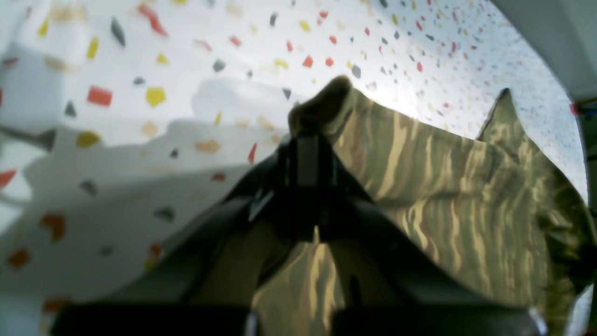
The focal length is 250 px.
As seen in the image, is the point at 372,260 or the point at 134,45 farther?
the point at 134,45

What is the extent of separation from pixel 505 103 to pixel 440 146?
0.285m

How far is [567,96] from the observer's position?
2.802ft

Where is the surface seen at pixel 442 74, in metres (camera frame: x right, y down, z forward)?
(0.185, -0.128, 0.337)

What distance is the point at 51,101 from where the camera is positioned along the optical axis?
11.2 centimetres

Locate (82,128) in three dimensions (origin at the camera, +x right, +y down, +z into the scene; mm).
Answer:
(-103, -20, 117)

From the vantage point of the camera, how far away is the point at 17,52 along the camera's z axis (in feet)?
0.353

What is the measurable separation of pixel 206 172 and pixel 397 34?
26.9cm

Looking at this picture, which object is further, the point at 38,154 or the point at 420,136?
the point at 420,136

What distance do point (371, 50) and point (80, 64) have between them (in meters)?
0.234

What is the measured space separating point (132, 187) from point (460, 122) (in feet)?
1.243

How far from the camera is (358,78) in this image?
23.7 centimetres

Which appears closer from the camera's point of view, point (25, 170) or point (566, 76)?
point (25, 170)

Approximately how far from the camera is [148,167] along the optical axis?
0.426 ft

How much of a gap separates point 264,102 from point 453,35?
0.362m

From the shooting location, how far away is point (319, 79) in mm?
209

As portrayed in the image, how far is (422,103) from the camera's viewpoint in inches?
11.65

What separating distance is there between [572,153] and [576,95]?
0.819ft

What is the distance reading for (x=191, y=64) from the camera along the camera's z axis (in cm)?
15.1

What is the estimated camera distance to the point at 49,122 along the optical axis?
4.34 inches

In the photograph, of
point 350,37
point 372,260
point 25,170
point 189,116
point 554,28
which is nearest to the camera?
point 372,260

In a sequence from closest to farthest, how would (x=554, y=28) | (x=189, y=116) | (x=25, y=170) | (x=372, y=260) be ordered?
(x=372, y=260) < (x=25, y=170) < (x=189, y=116) < (x=554, y=28)

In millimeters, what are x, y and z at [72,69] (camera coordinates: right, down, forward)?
(-109, -48, 118)
